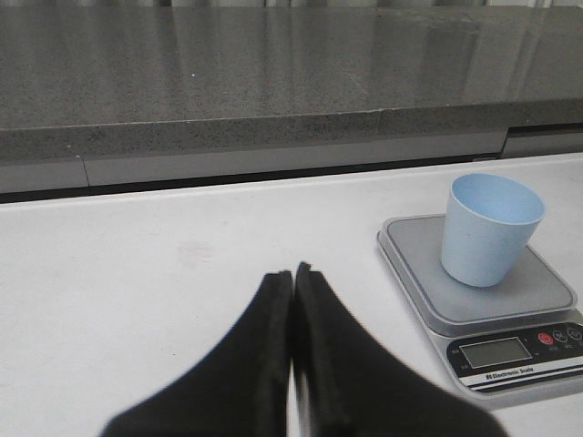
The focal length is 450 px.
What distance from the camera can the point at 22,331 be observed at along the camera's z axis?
1.273 feet

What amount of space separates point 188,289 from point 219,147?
20.2cm

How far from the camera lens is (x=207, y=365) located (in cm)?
7.3

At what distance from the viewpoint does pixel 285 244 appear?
499 millimetres

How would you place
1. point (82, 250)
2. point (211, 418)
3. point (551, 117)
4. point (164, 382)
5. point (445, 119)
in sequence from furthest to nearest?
point (551, 117), point (445, 119), point (82, 250), point (164, 382), point (211, 418)

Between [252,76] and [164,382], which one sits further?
[252,76]

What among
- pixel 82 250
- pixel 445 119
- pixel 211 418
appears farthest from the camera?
pixel 445 119

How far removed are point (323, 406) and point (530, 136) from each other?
72.5 centimetres

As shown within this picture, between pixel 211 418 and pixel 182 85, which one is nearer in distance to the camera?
pixel 211 418

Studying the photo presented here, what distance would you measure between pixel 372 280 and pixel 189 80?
15.26 inches

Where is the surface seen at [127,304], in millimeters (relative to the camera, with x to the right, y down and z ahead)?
(-154, 99, 418)

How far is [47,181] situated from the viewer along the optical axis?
0.549 meters

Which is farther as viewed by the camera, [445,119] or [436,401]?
[445,119]

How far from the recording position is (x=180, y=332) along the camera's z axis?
1.293ft

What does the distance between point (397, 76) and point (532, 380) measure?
47.4 centimetres

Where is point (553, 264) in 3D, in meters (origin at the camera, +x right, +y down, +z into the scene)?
(0.282, 0.071, 0.486)

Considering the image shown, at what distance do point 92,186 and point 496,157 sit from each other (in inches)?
23.00

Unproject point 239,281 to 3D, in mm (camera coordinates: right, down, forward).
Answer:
(-53, 84, 448)

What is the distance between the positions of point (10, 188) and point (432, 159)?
563 mm

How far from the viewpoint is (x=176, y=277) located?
0.450 meters

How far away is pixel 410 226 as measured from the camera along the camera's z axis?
47.7cm

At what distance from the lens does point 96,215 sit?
530mm

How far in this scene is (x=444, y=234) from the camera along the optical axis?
40.8 cm
